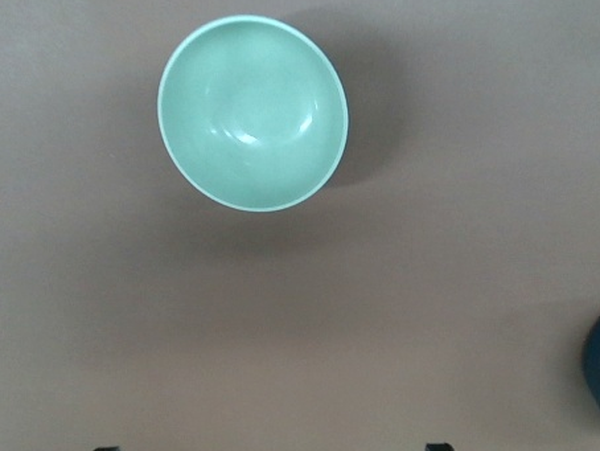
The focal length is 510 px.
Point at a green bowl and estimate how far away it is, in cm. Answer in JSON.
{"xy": [251, 107], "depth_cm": 40.3}
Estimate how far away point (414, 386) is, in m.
0.519
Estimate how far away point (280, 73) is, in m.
0.387
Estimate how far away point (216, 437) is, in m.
0.587
